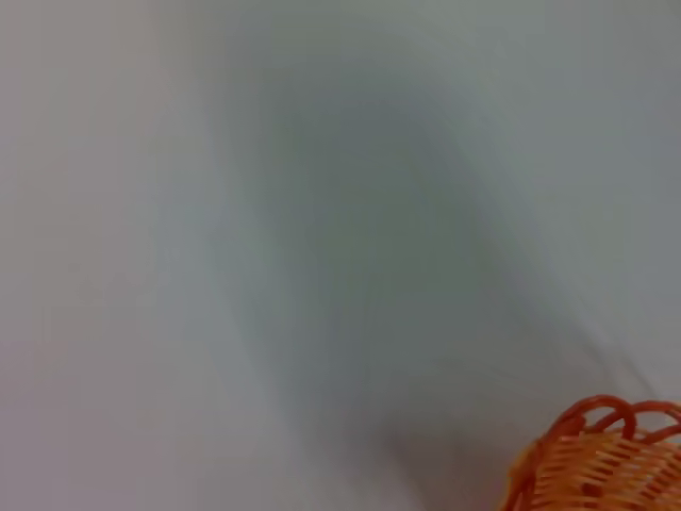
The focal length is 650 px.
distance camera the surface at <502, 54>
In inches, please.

12.4

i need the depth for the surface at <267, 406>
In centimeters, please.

22.7

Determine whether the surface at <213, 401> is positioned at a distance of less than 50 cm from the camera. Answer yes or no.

yes

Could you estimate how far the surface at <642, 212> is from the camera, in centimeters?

30.4

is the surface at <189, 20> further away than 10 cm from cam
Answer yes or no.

yes

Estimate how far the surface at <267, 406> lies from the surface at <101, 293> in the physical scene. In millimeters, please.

70

